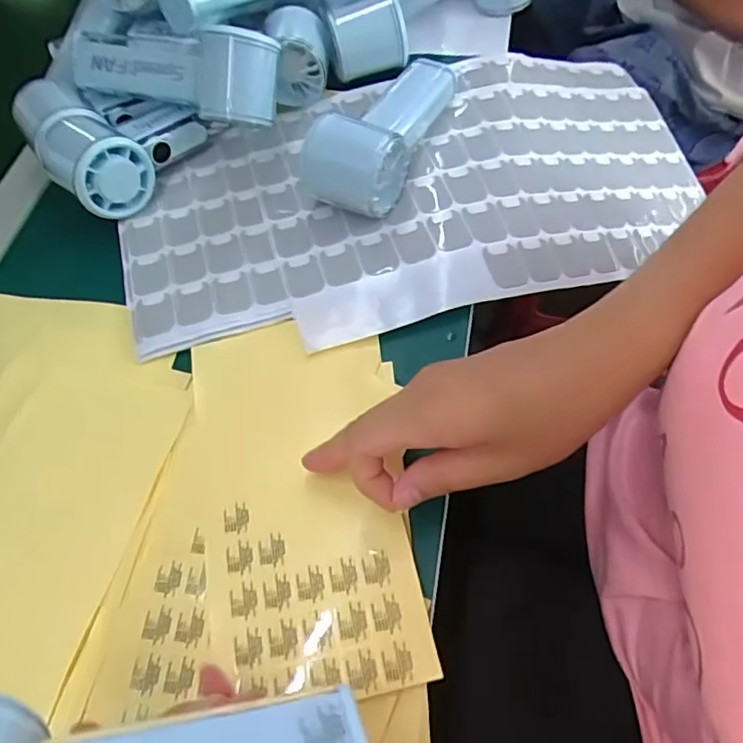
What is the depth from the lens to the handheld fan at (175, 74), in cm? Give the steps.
Edges: (72, 64), (275, 78)
Real size parallel to the image plane ~ 15.2 cm
Size in the image = sqrt((275 - 72)**2 + (78 - 64)**2) = 203 px
Focal length ~ 570 px
Depth = focal length * real size / size in the image = 570 * 15.2 / 203 = 42.7 cm
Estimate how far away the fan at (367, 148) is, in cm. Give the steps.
Edges: (422, 58), (341, 209)
Real size parallel to the image plane ~ 12.4 cm
Size in the image = sqrt((422 - 341)**2 + (209 - 58)**2) = 171 px
Depth = focal length * real size / size in the image = 570 * 12.4 / 171 = 41.3 cm
